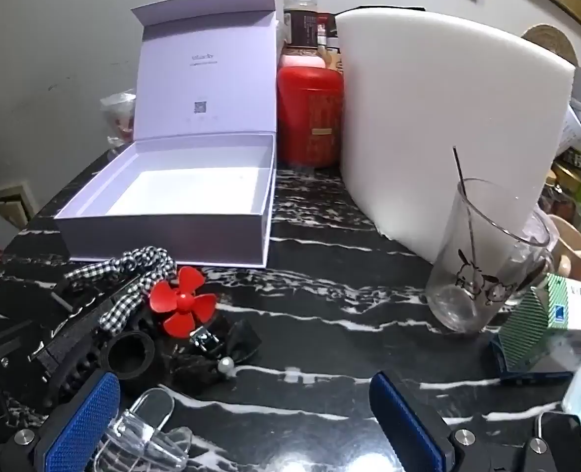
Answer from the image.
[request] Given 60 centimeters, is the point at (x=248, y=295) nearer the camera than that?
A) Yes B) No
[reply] A
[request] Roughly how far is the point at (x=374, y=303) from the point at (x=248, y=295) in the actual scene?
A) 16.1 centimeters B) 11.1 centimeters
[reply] B
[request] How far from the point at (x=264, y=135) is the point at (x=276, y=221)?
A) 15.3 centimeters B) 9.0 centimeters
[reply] A
